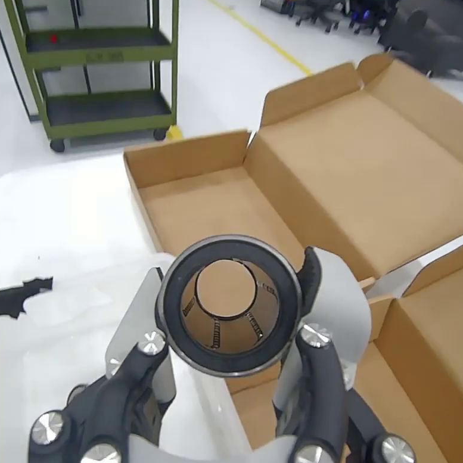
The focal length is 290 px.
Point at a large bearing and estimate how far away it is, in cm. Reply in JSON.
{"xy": [244, 355], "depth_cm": 10.3}
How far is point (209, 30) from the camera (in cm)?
247.9
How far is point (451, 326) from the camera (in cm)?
26.2
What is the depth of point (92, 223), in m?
0.41
